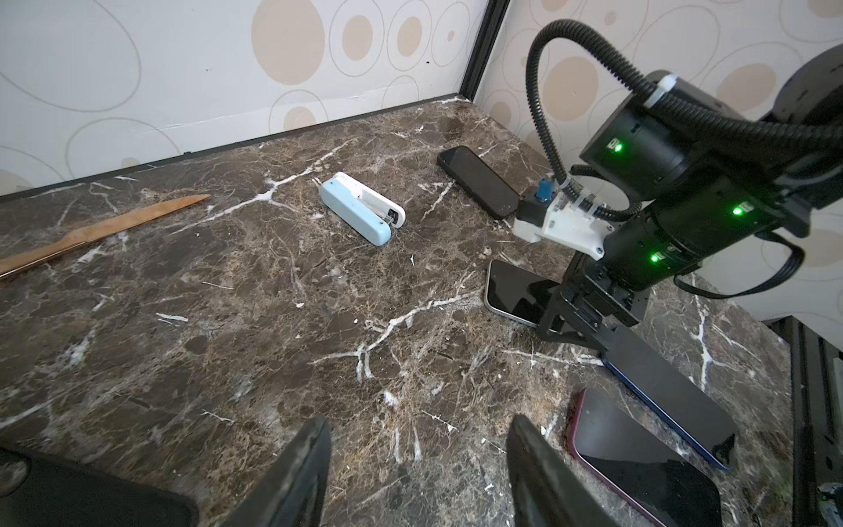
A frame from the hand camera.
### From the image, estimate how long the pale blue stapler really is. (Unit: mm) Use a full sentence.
The length of the pale blue stapler is about 96 millimeters.

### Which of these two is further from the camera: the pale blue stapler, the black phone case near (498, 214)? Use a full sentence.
Of the pale blue stapler and the black phone case near (498, 214), the one farther from the camera is the black phone case.

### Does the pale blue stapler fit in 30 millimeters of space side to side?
No.

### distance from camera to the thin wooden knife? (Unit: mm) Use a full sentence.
From the viewpoint of this photo, the thin wooden knife is 269 millimeters away.

